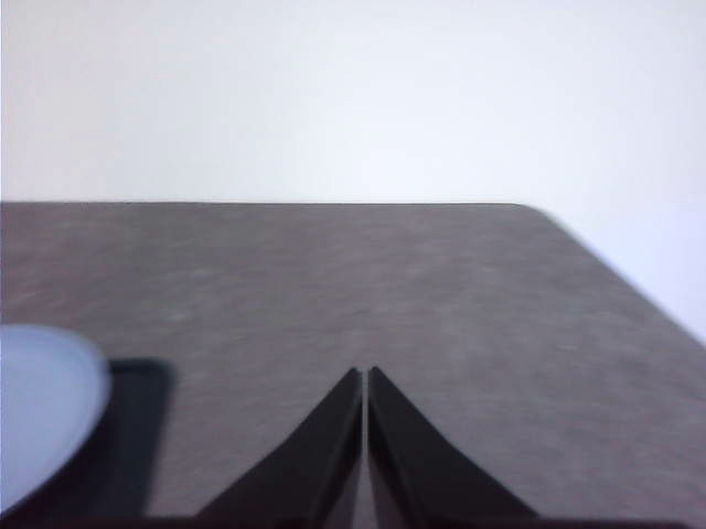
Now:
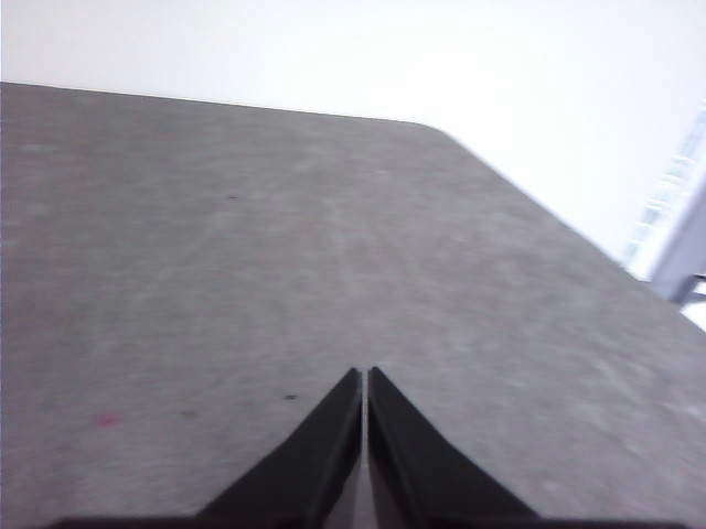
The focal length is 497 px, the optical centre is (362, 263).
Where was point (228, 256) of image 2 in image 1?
hidden
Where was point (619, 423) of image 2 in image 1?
out of view
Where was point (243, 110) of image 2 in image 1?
[358, 208]
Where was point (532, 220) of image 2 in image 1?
[640, 319]
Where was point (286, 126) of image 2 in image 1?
[396, 222]
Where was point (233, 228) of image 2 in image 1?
[365, 347]
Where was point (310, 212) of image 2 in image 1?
[428, 323]
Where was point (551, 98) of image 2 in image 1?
[654, 171]
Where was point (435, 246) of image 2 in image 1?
[544, 357]
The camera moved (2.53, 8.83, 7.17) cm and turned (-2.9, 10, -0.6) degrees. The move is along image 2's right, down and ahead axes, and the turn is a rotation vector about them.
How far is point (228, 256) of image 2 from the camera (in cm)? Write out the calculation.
Match in image 1: hidden, so can't triangulate
Estimated depth: about 38.7 cm
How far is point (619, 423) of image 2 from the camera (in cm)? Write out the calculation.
Match in image 1: out of view, so can't triangulate
Estimated depth: about 31.9 cm
